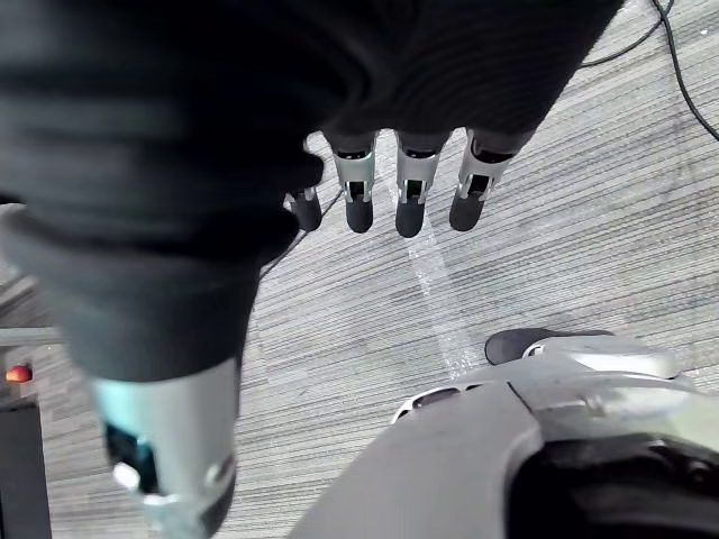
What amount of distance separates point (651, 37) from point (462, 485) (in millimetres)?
687

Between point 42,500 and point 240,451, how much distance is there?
77.9 cm

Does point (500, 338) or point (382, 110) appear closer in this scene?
point (382, 110)

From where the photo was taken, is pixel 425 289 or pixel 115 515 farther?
pixel 115 515

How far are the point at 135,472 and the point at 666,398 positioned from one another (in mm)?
146

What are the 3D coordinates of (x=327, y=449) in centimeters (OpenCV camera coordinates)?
(-4.5, 31.5, 63.6)

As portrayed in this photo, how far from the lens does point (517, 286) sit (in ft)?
1.724

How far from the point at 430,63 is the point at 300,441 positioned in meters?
0.700

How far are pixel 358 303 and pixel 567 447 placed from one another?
1.745 feet

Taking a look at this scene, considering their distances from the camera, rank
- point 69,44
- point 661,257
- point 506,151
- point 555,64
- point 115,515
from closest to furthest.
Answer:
point 69,44 → point 555,64 → point 506,151 → point 661,257 → point 115,515

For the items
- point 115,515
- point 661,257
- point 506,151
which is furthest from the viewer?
point 115,515

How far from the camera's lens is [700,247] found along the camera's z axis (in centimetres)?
44.6

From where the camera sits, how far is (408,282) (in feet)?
1.941

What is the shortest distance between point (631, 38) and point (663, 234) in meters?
0.288

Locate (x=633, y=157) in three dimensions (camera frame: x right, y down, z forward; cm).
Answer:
(40.0, -17.7, 47.7)

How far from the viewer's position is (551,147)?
51.4cm

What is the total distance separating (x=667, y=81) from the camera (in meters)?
0.462

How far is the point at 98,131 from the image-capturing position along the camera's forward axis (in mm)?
41

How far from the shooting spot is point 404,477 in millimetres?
88

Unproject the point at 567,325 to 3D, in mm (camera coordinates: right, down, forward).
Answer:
(319, 63, 498)

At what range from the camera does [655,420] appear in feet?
0.323

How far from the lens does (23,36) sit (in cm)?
3.5

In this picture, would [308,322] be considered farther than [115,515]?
No
